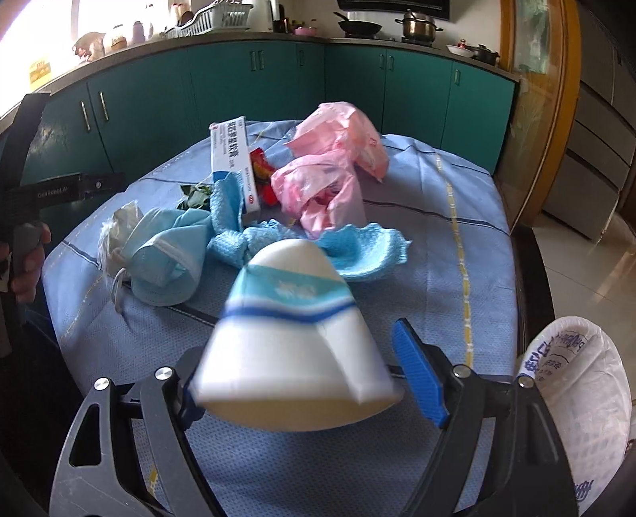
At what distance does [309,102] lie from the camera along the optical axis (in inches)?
52.83

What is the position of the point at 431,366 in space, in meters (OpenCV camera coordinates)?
(0.039, 0.037, 0.071)

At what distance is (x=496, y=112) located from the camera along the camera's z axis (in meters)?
1.032

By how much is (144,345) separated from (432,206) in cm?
29.5

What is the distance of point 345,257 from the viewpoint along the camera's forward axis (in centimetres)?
16.7

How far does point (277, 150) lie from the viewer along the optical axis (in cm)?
34.3

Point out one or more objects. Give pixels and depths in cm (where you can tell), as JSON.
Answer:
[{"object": "blue rag", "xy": [358, 247], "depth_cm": 16.2}, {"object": "white trash bag", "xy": [578, 403]}, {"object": "blue face mask", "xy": [166, 255], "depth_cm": 13.1}]

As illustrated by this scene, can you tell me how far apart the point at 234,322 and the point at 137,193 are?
34.6cm

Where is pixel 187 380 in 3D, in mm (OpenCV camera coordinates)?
(-43, 40, 66)

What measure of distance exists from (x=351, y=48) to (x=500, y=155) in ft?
4.010

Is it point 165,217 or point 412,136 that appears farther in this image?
point 412,136

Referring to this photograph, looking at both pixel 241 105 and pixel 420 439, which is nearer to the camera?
pixel 420 439

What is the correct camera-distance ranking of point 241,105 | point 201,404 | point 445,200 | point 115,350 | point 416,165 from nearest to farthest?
point 201,404 < point 115,350 < point 445,200 < point 416,165 < point 241,105

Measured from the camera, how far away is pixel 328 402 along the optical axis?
6.9cm

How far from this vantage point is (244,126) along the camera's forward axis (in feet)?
0.780

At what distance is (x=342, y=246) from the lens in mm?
166

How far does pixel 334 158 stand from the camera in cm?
17.8

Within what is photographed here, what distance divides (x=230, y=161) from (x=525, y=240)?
134.9 centimetres
